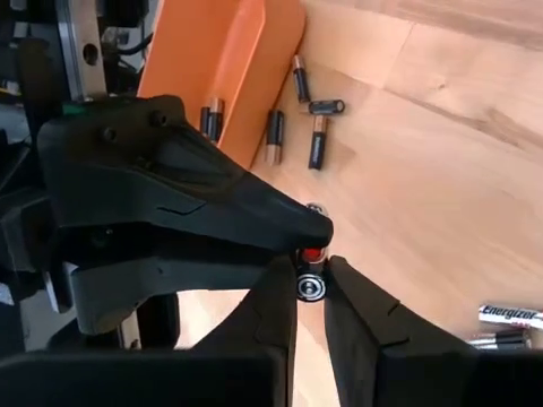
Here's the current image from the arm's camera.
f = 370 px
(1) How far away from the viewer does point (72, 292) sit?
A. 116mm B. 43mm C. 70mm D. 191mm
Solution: A. 116mm
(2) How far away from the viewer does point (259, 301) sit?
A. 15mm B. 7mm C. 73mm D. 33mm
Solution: C. 73mm
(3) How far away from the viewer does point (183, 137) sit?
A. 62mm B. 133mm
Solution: B. 133mm
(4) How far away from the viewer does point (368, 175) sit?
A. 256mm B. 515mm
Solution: A. 256mm
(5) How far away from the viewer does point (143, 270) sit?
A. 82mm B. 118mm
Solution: B. 118mm
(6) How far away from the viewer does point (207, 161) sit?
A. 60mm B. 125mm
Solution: B. 125mm
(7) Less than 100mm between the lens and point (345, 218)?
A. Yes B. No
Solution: B. No
